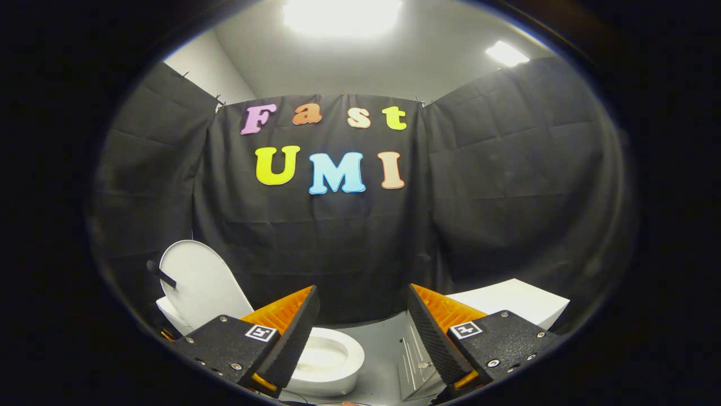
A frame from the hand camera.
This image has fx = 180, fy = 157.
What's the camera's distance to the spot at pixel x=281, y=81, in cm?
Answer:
Approx. 212 cm
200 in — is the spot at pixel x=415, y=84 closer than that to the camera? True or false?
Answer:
True
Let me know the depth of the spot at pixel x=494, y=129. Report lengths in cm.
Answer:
Approx. 74 cm
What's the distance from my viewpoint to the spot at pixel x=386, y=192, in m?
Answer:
Approx. 1.24 m
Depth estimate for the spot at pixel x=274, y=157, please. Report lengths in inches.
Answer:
Approx. 46 in
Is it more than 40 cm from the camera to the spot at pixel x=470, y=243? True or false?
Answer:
True
